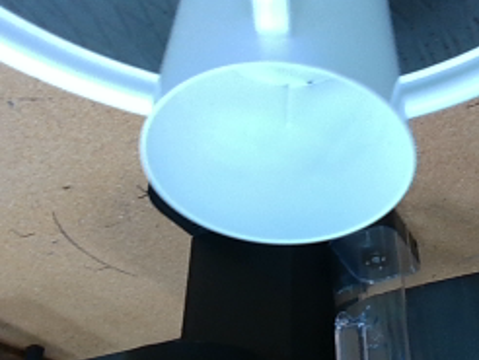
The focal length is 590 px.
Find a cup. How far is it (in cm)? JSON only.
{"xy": [277, 141], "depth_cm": 21.0}
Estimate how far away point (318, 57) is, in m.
0.134
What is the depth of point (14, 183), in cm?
59.4
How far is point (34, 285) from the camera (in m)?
0.780
